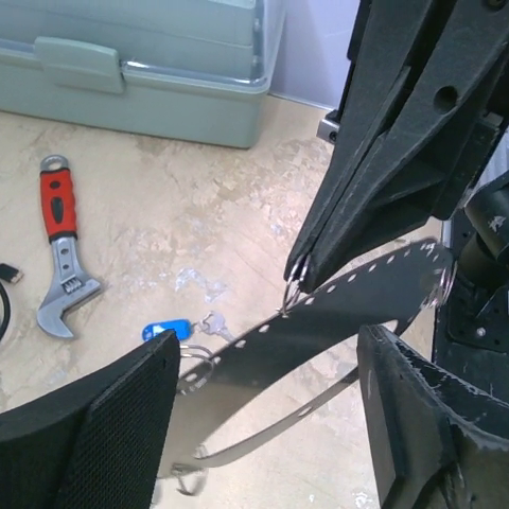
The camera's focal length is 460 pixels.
For the shortest reach from an image edge to the red-handled wrench at [75, 286], should the arm enter from the left or right edge?
left
If this photo were mirrored left-to-right, would the red-handled wrench at [75, 286] then appear to the left of the silver key at [212, 326]?
no
